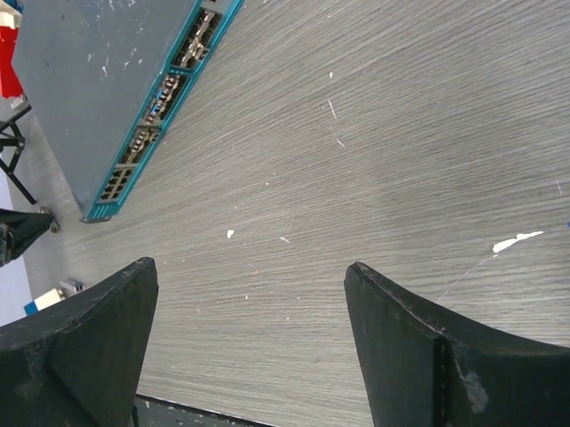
the port @ (172, 84) forward separation from the fingertips along the gripper's pointing direction (inches): 9.6
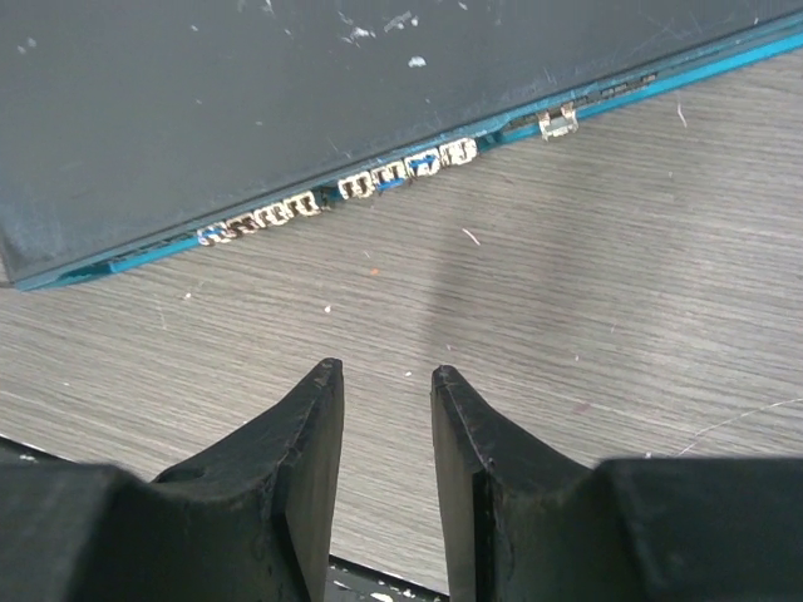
the port @ (456, 151) forward separation from the fingertips along the gripper's pointing direction (inches): 3.7
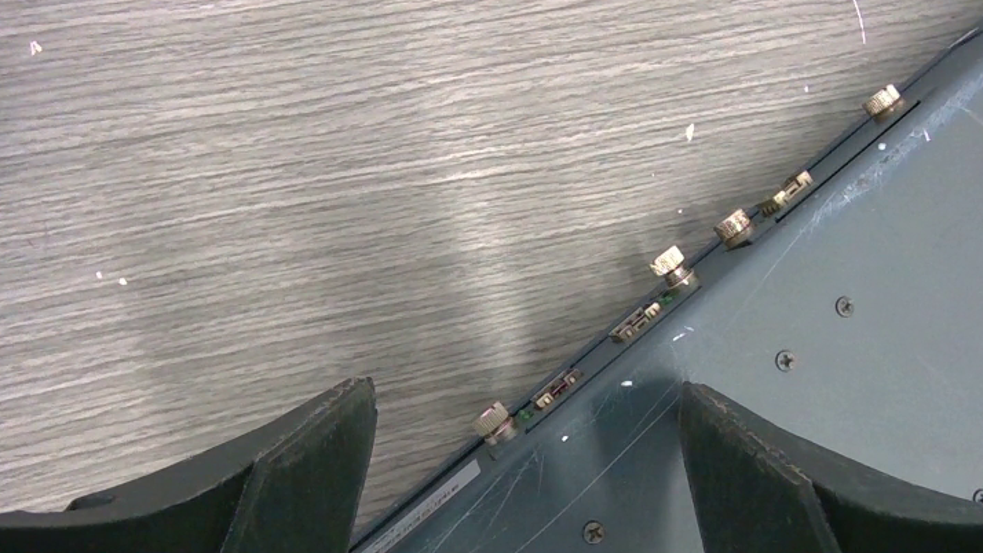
the port @ (562, 383) forward separation from the fingertips along the gripper's pointing direction (inches): 0.5
